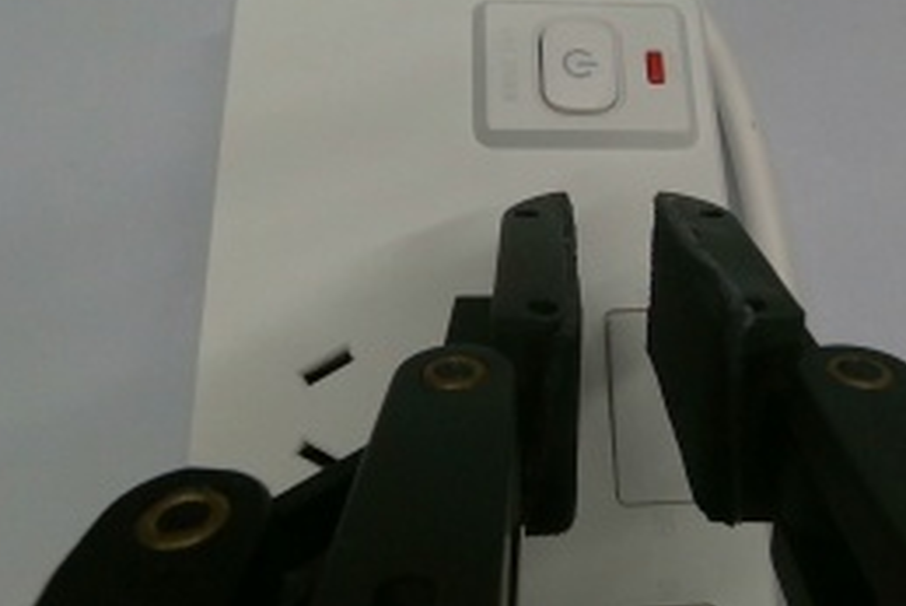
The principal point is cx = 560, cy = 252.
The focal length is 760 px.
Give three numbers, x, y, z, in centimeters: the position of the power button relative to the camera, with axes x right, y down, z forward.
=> (0.3, -3.7, 13.4)
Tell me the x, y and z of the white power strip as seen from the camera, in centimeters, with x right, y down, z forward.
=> (-2.3, -2.6, 13.0)
